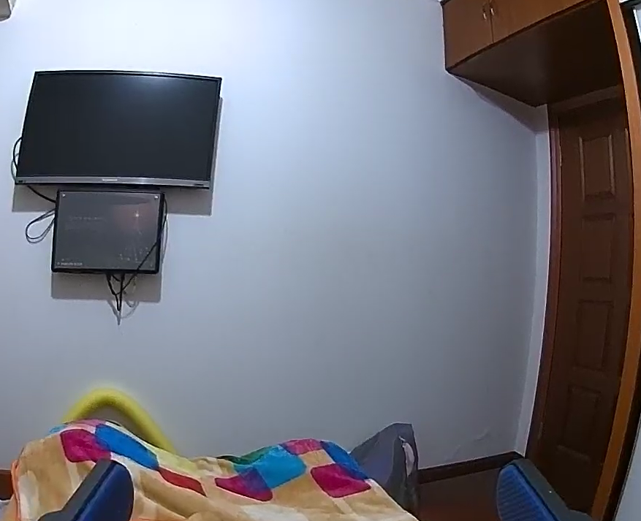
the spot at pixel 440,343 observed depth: 6.5 feet
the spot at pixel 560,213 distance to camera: 6.9 feet
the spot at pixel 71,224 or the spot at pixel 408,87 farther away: the spot at pixel 408,87
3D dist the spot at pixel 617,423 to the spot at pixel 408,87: 5.3 feet
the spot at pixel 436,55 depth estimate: 6.7 feet
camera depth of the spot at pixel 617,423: 3.4 feet
